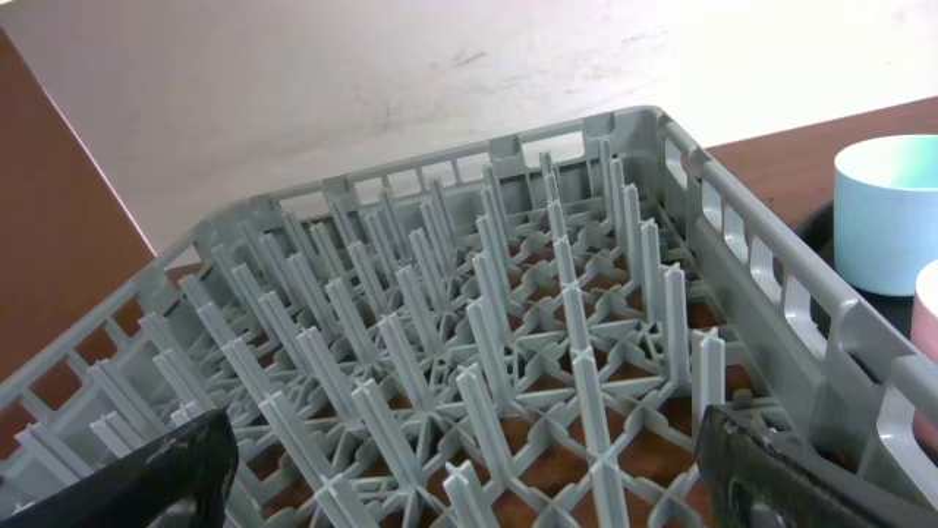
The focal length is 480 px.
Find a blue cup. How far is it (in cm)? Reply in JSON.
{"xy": [887, 166], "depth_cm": 31.5}
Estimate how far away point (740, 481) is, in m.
0.081
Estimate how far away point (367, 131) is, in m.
0.595
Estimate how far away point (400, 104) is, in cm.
57.6
